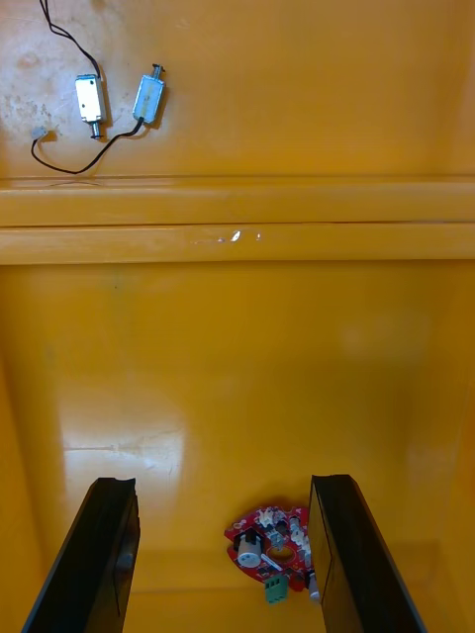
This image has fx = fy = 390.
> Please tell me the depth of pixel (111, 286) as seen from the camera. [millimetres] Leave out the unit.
229
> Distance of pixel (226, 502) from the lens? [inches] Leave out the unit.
10.9
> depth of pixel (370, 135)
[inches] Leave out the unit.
8.2
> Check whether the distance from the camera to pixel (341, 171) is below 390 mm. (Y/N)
Y
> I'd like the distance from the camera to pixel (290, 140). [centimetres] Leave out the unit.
20.7
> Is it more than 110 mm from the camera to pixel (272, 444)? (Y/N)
Y
